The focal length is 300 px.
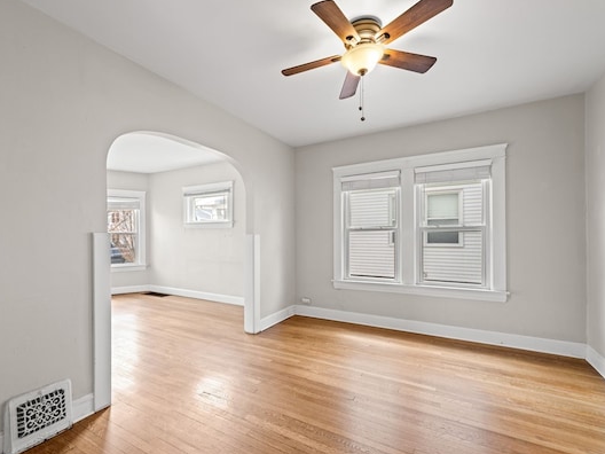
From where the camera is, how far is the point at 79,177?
1.96 m

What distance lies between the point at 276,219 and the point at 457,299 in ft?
8.34

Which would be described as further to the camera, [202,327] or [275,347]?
[202,327]

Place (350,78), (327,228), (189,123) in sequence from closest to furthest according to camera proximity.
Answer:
(350,78)
(189,123)
(327,228)

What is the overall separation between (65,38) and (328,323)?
406 cm

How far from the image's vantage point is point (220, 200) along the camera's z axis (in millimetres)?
5760

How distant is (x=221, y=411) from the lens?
6.79ft

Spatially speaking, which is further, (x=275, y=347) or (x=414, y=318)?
(x=414, y=318)

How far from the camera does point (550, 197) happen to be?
3.40 m

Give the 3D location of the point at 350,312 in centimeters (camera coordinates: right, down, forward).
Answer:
(67, 125, 438)

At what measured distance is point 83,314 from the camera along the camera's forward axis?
197 centimetres

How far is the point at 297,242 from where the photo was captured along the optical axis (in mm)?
4839

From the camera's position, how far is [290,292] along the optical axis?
15.4ft

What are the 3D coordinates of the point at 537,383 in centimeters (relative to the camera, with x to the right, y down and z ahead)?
(199, 134, 268)

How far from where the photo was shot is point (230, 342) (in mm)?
3443

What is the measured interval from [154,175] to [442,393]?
6.62 m

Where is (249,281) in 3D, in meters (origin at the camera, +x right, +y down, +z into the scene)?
(-0.71, 0.71, 3.80)

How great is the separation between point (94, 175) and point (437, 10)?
238cm

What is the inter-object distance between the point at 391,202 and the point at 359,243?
0.73m

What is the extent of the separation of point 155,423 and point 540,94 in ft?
15.0

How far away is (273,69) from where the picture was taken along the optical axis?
2598mm

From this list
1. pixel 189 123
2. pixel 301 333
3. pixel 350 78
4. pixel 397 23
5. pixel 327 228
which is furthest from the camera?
pixel 327 228
